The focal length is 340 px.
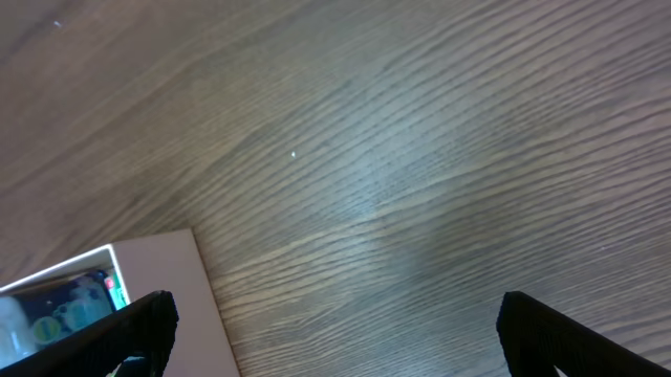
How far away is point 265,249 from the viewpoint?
1.133 feet

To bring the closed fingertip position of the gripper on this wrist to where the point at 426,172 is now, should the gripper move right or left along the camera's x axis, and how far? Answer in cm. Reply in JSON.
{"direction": "right", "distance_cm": 8.5}

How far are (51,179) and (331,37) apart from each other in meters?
0.381

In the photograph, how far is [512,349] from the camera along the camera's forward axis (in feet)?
0.288

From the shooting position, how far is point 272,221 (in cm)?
34.4

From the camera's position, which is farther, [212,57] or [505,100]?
[212,57]

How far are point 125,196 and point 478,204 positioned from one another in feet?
1.236

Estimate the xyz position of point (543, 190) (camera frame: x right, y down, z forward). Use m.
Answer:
(0.178, 0.003, 0.284)

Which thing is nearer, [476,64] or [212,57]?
[476,64]

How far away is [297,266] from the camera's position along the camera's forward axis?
1.106ft

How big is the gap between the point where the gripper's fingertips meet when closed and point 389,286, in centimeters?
23.4

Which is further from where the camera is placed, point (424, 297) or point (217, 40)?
point (217, 40)

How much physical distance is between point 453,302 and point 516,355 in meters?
0.232

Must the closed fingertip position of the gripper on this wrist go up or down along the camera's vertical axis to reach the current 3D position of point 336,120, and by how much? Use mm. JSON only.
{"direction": "up", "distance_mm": 98}

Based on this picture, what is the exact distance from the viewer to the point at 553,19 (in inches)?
11.08

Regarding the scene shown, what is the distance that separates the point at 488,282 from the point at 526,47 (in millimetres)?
204

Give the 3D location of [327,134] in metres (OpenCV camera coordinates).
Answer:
(-0.005, -0.051, 0.329)

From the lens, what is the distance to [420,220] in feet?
1.012

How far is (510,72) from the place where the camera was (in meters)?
0.290

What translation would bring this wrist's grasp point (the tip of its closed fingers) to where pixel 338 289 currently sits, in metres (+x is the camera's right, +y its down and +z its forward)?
(0.006, 0.064, 0.233)

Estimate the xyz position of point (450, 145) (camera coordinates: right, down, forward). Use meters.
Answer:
(0.105, -0.037, 0.302)

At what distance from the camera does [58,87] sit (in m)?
0.412

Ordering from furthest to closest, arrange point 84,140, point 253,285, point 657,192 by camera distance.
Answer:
point 84,140 → point 253,285 → point 657,192

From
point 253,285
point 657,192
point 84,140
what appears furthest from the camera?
point 84,140

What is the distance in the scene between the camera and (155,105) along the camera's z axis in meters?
0.377

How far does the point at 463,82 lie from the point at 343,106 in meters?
0.110

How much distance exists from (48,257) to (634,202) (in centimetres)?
61.4
